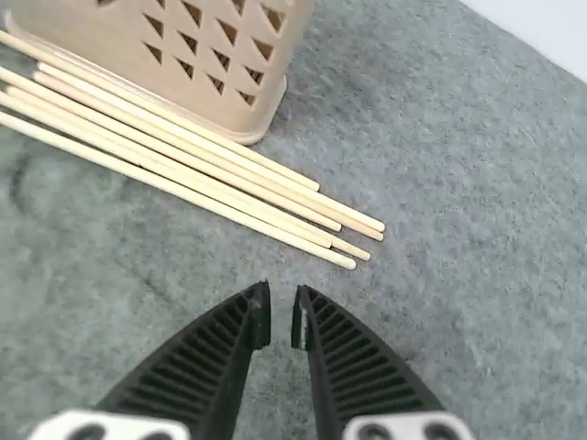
please estimate depth for the spot at (487, 369)
A: 34.2 cm B: 21.6 cm
Answer:
B: 21.6 cm
How far is the basket near (175, 41) from the spot at (487, 369)?
A: 22.0 cm B: 49.8 cm C: 33.1 cm
Answer:
A: 22.0 cm
Depth-wise, which is further back, the basket near (175, 41) or the spot at (333, 256)?
A: the basket near (175, 41) B: the spot at (333, 256)
Answer:
B: the spot at (333, 256)
